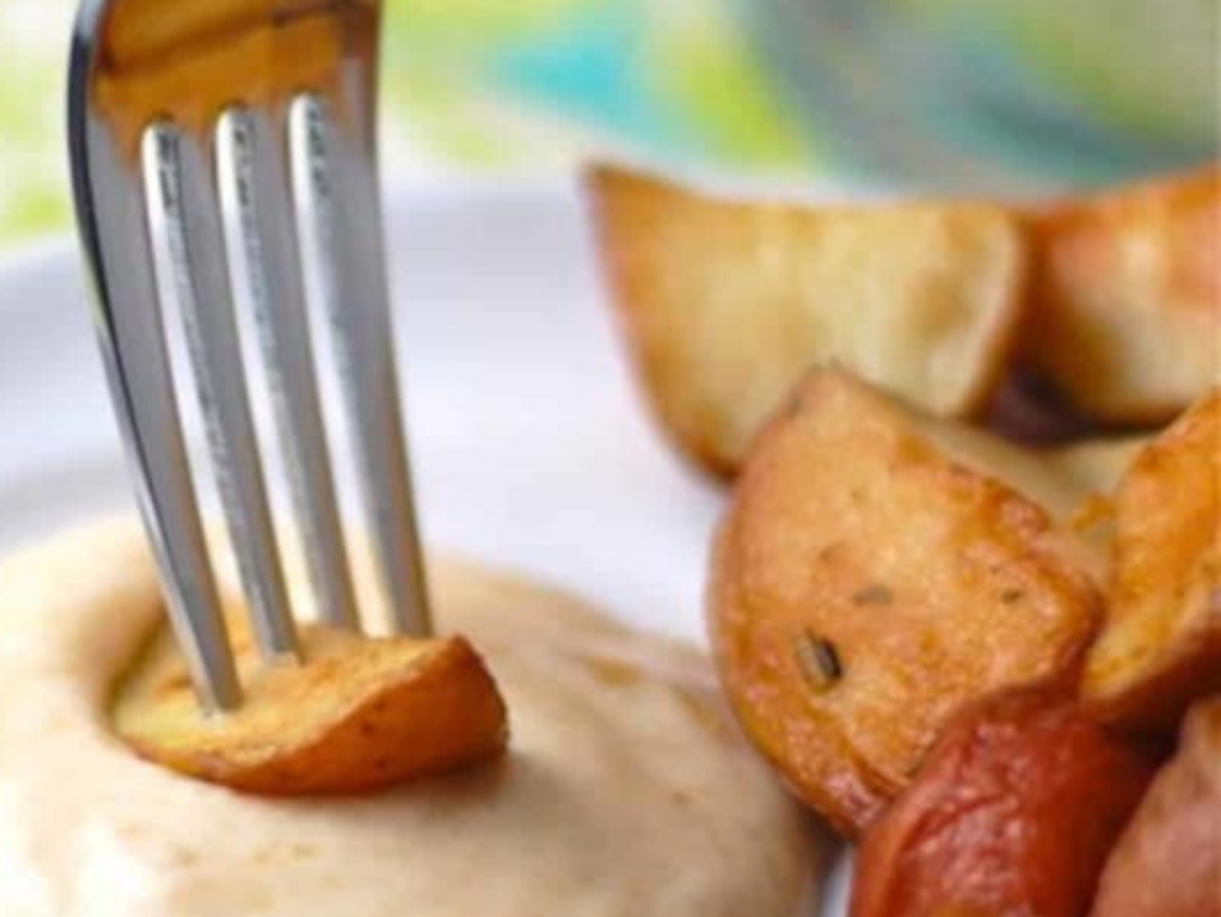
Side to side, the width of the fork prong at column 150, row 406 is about 0.5 centimeters.
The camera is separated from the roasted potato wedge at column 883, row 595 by 38.9 centimeters.
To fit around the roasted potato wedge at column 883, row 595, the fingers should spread 3.2 centimeters.
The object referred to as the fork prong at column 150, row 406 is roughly 4.9 centimeters long.
